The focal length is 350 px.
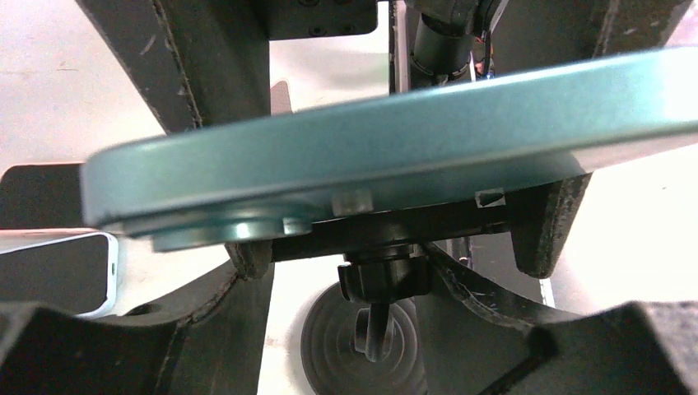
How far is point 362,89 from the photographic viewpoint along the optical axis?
0.41m

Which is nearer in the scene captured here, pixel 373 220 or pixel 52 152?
pixel 373 220

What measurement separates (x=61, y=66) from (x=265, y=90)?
46.6 cm

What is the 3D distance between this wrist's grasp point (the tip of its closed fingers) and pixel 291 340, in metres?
0.18

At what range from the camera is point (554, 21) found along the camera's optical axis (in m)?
0.07

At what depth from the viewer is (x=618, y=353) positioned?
1.46 inches

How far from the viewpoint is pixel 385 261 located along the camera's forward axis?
0.365 feet

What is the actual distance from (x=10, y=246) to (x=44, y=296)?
0.07 metres

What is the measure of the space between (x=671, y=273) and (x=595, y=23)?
36.9cm

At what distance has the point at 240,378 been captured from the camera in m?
0.09

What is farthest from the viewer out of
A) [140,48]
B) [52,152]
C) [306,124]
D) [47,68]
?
[47,68]

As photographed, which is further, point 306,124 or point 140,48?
point 140,48

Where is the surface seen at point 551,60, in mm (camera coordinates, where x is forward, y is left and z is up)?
(75, -43, 29)

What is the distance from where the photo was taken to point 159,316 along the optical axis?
0.210 ft

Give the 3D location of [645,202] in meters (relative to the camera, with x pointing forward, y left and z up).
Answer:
(0.347, -0.291, -0.003)

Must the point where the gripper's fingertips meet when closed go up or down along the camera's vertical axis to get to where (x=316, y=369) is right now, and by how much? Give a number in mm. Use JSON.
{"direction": "down", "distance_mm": 120}

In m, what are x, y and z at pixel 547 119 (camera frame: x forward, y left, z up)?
(0.032, -0.018, 0.007)

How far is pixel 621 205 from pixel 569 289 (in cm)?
11.0

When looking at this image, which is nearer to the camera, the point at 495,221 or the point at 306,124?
the point at 306,124

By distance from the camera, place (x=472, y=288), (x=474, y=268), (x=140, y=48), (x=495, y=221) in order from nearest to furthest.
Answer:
(x=140, y=48), (x=472, y=288), (x=495, y=221), (x=474, y=268)

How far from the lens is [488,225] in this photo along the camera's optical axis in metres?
0.11

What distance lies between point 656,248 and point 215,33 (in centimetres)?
40.9

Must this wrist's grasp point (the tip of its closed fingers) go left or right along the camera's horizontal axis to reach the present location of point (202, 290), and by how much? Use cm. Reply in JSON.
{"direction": "left", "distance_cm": 3.4}

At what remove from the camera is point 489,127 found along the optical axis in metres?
0.03

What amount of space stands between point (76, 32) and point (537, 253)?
586 millimetres

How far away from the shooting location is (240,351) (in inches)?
3.39

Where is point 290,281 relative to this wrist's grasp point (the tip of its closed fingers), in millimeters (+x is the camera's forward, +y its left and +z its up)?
(167, 52, -56)
